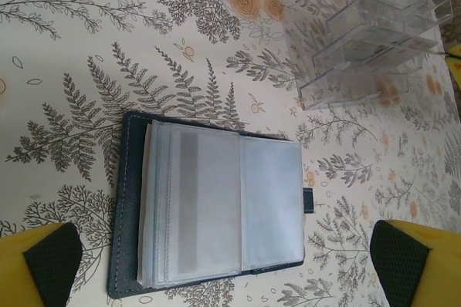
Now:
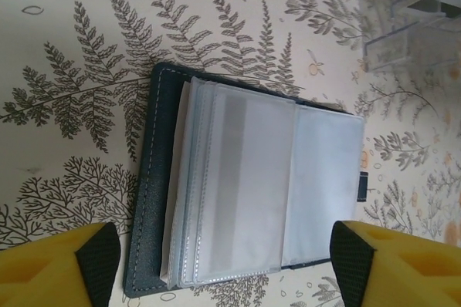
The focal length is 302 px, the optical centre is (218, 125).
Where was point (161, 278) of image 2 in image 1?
[138, 281]
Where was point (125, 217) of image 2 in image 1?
[107, 232]
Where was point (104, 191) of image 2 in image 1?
[89, 211]
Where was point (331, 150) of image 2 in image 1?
[275, 170]
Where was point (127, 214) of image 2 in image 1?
[108, 229]
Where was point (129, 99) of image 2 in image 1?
[106, 140]
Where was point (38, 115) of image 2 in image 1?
[39, 155]
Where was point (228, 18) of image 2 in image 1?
[180, 75]
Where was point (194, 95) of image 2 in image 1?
[155, 133]
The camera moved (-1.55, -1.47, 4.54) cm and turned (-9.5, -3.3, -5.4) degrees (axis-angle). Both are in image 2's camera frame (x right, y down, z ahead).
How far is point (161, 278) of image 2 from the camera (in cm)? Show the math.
Same point in image 1: (138, 281)
Lens distortion: small
Corrected for the turn = (138, 281) rotated by (9.5, 3.3, 5.4) degrees = (150, 214)
Parallax in y = 214 − 278 = -64 px
Pixels from centre = 214 − 125 = 89 px
Depth = (focal length × move down − pixels from centre × move ahead) ÷ parallax = (302 × (-1.47) − 89 × 4.54) ÷ (-64) = (-443.94 − 404.06) ÷ (-64) = -848 ÷ (-64) = 13.2 cm
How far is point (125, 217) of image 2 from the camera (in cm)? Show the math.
Same point in image 1: (107, 232)
Lens distortion: small
Corrected for the turn = (107, 232) rotated by (9.5, 3.3, 5.4) degrees = (124, 168)
Parallax in y = 168 − 217 = -49 px
Pixels from centre = 168 − 125 = 43 px
Depth = (focal length × move down − pixels from centre × move ahead) ÷ parallax = (302 × (-1.47) − 43 × 4.54) ÷ (-49) = (-443.94 − 195.22) ÷ (-49) = -639.16 ÷ (-49) = 13.0 cm
